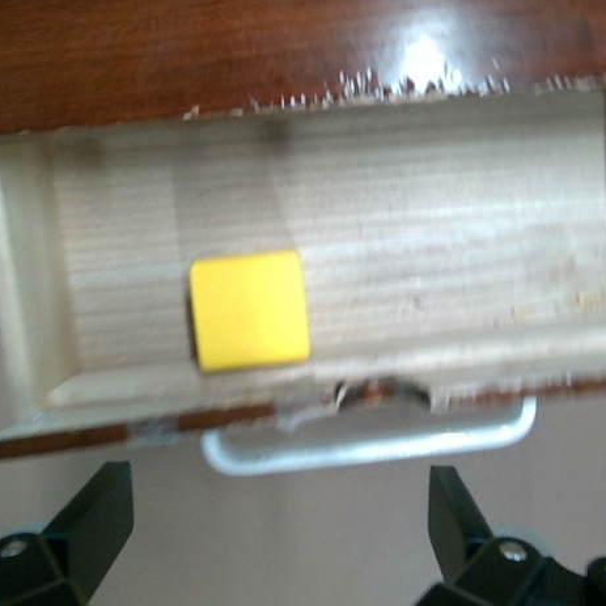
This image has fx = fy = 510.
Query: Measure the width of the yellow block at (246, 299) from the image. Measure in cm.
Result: 5 centimetres.
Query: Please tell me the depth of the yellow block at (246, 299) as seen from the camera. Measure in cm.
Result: 22 centimetres.
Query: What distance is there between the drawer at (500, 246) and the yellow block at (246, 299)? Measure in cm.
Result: 14 centimetres.
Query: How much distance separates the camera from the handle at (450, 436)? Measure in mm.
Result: 252 millimetres.
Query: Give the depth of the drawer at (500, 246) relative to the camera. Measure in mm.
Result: 271 millimetres.
